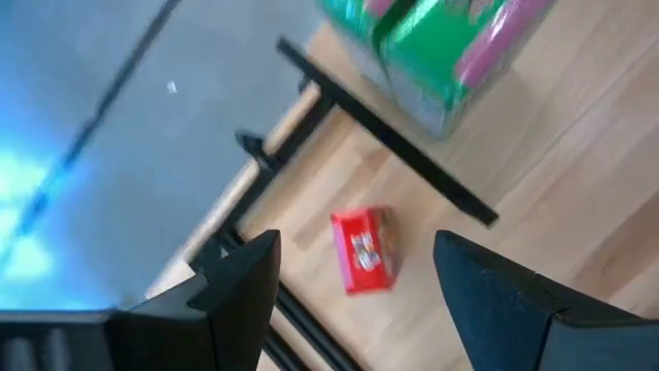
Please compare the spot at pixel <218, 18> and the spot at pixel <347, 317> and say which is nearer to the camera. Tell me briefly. Closer: the spot at pixel <347, 317>
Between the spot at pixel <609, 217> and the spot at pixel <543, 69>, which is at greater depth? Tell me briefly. It would be the spot at pixel <609, 217>.
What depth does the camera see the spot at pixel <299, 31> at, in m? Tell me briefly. The camera is 1.37 m from the spot at pixel <299, 31>.
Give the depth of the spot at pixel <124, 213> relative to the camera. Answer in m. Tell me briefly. Looks like 1.65 m.
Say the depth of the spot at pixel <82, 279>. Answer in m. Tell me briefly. 1.74 m.
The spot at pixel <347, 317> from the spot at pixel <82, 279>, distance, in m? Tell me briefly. Looks like 1.90 m.
